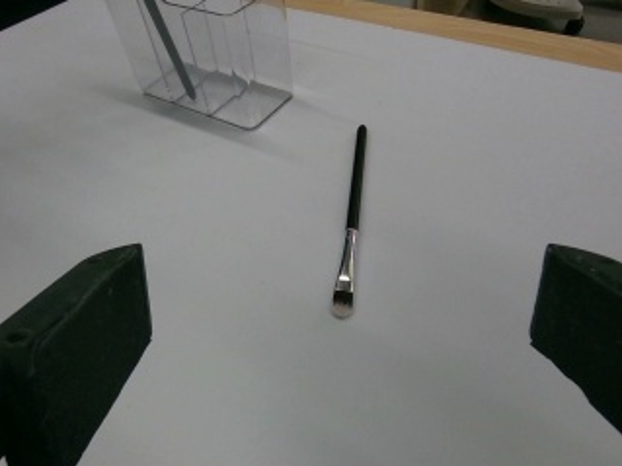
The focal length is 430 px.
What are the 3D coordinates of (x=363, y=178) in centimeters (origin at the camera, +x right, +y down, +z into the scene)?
(3.4, -3.6, 27.8)

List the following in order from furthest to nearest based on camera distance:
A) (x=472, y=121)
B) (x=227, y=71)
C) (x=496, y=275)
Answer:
1. (x=472, y=121)
2. (x=227, y=71)
3. (x=496, y=275)

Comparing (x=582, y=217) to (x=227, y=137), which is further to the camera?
(x=227, y=137)

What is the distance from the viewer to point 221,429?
180 mm

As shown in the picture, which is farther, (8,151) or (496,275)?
(8,151)

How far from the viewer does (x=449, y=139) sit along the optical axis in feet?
0.978

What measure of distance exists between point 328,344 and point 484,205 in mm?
129

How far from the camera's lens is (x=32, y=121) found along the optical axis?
34.7 centimetres

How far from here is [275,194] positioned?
10.75 inches

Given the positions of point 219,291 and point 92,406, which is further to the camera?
point 219,291

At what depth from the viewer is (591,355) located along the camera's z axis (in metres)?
0.079

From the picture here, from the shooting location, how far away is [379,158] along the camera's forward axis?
11.40 inches

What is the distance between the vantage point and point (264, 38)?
0.286 metres

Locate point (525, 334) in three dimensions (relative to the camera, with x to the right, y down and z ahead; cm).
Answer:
(10.1, 4.8, 20.1)

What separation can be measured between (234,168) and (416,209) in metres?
0.125

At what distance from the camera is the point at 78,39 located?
1.466 feet

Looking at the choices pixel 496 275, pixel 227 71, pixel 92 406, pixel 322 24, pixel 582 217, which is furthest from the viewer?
pixel 322 24

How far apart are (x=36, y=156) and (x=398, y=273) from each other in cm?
28.1

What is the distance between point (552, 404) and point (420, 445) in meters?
0.060

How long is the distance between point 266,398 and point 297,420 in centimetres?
1.7

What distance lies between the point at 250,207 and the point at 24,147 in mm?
202

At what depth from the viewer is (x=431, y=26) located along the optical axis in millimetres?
454

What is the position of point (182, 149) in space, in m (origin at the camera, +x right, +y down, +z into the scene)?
(-0.095, -0.062, 0.310)
